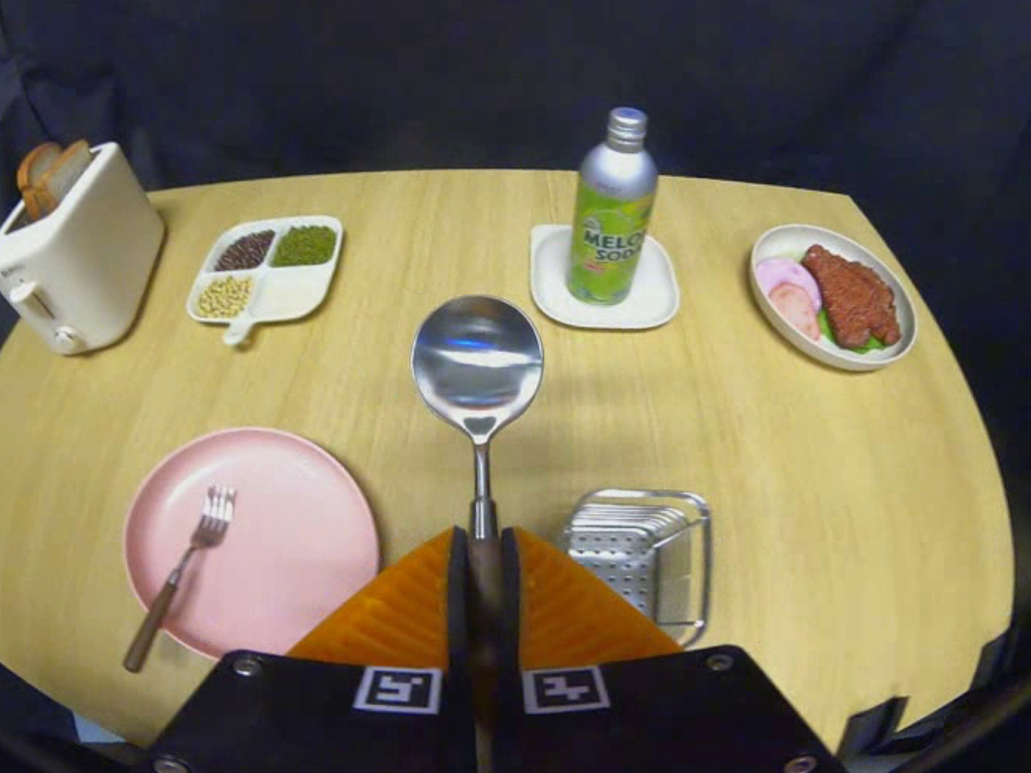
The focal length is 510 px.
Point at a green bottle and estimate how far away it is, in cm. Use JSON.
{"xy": [613, 209], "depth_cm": 34.9}
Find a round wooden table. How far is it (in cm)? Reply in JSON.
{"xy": [845, 493], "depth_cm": 30.3}
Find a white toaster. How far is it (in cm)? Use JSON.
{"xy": [78, 253], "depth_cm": 36.3}
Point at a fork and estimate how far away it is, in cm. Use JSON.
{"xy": [160, 615], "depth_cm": 23.9}
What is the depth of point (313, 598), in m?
0.284
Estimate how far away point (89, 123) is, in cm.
67.2
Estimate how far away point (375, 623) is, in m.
0.087
